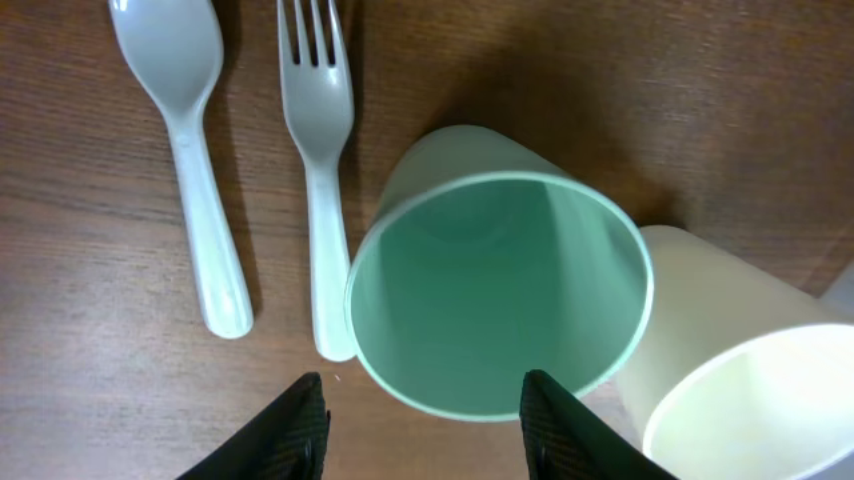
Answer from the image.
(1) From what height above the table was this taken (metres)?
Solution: 0.171
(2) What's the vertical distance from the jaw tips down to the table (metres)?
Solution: 0.102
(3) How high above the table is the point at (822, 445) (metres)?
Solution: 0.081
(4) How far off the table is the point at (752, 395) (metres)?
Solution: 0.059
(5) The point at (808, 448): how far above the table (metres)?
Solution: 0.080
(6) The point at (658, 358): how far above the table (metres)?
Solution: 0.072
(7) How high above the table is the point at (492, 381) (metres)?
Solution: 0.077
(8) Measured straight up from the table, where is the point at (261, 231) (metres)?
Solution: 0.000
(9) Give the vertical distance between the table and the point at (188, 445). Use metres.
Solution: 0.000
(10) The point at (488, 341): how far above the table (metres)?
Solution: 0.062
